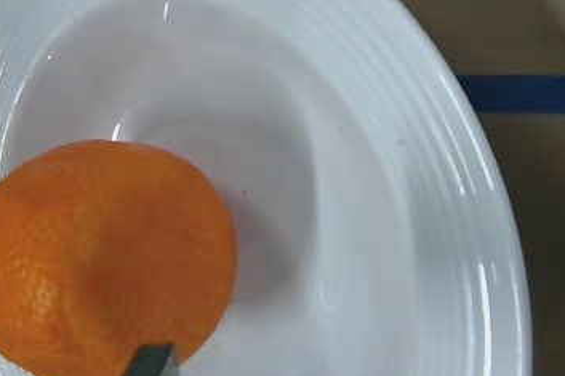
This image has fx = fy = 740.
is the plate located at 173,15 right of my fingertips? Yes or no?
No

Give the horizontal direction the orange located at 98,252 has to move in to be centred in the image.
Right

Image question: is the plate located at 173,15 up or down from the orange located at 98,252?
Up

Would the gripper's fingertips pass the plate located at 173,15 on a forward move of 4 centimeters? Yes or no?
No

